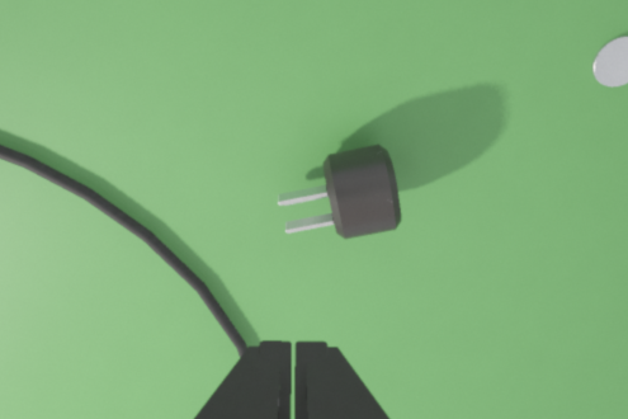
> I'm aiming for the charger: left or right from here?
right
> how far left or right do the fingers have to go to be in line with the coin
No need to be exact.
right by 12 cm
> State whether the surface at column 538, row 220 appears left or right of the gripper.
right
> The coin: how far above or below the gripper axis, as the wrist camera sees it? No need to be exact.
up by 4 cm
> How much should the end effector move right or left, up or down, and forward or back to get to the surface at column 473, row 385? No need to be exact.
right by 9 cm, down by 13 cm, forward by 12 cm
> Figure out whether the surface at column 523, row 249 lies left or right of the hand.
right
